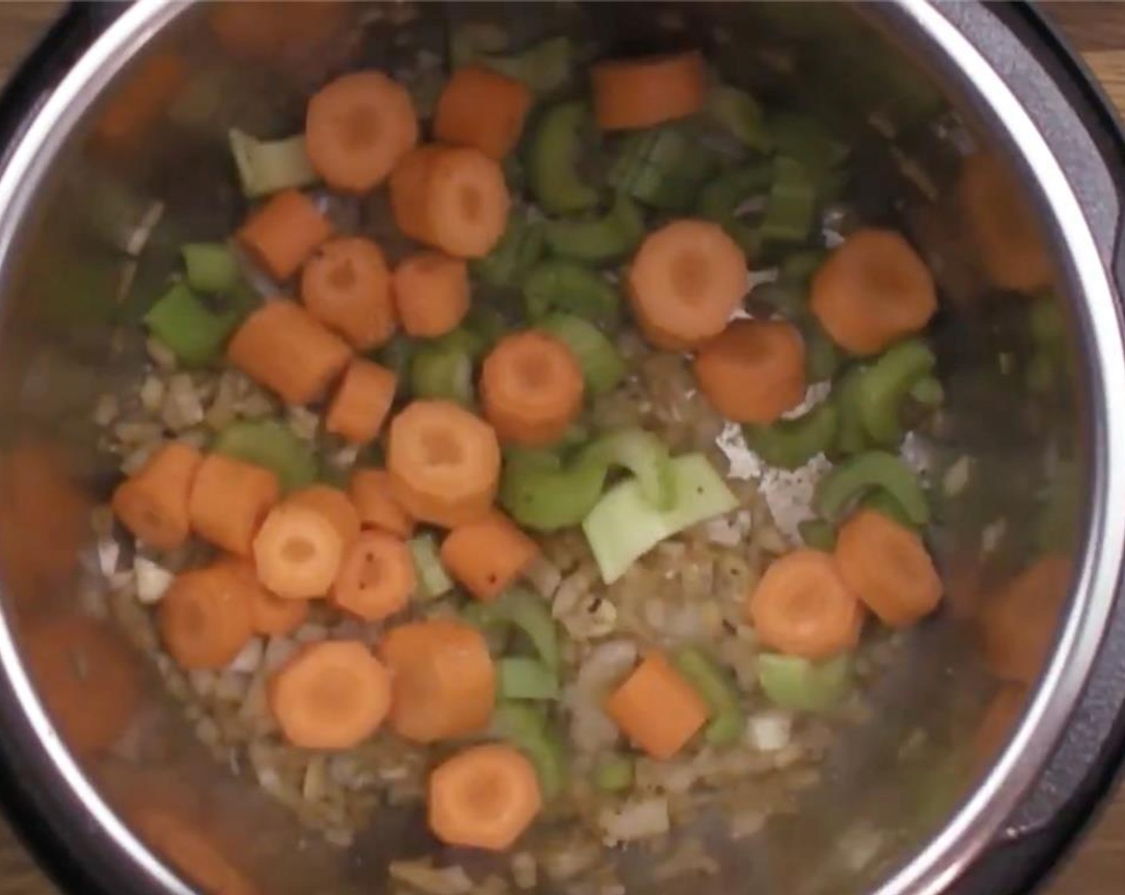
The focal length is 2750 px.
Query: How long is the chopped celery seen at (648, 523) from one end to the other, in centimeters?
Result: The object referred to as the chopped celery seen at (648, 523) is roughly 2.9 cm long.
Query: please estimate depth for the orange carrot round seen at (685, 283)
Measure in centimeters.
Result: From where the picture was taken, the orange carrot round seen at (685, 283) is about 54.9 cm away.
Query: Width across the orange carrot round seen at (685, 283), please. Measure in centimeters.
Result: The orange carrot round seen at (685, 283) has a width of 2.7 cm.
Query: Say the depth of the chopped celery seen at (648, 523). Measure in centimeters.
Result: Relative to the camera, the chopped celery seen at (648, 523) sits at a depth of 54.8 cm.
